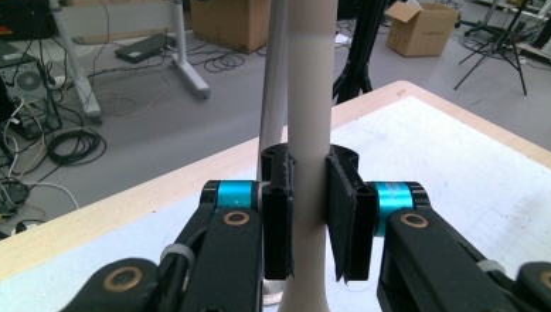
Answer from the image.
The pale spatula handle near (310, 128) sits 3.8 in from the camera.
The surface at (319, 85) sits 3.6 in from the camera.
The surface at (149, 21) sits 69.2 in from the camera.
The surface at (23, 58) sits 50.4 in from the camera.
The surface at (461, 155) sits 21.5 in from the camera.
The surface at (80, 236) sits 14.4 in from the camera.
